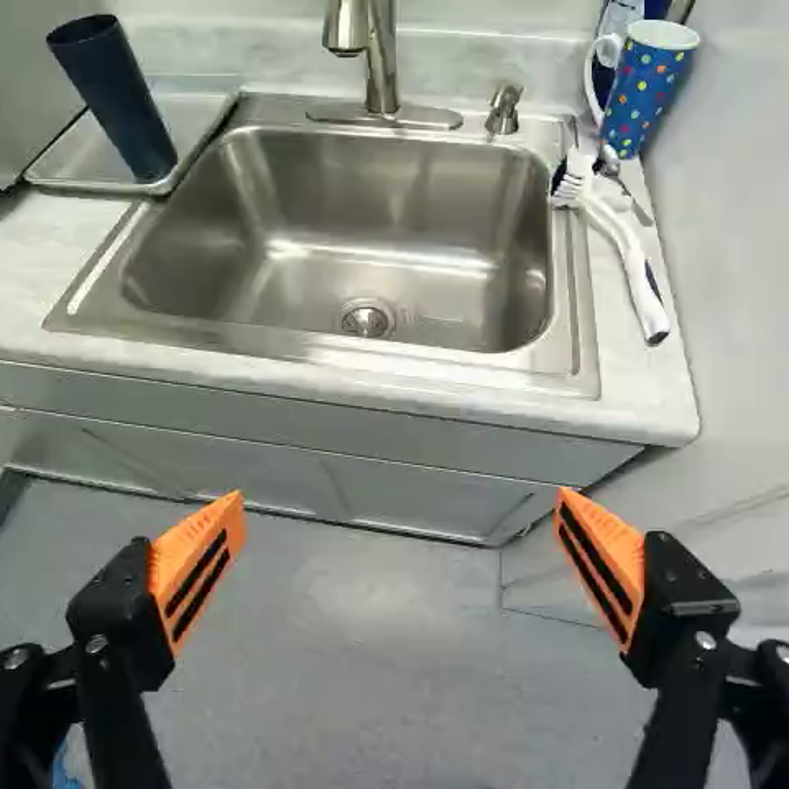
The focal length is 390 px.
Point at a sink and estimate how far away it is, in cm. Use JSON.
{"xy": [324, 272], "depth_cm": 77.6}
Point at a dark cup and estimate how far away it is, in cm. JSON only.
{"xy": [120, 102], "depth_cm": 49.1}
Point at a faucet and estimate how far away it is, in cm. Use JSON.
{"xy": [378, 58], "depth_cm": 54.7}
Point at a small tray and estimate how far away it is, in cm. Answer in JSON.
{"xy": [102, 175], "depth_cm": 58.8}
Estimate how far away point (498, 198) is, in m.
0.662
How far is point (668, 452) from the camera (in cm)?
42.9
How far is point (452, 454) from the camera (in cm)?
52.3
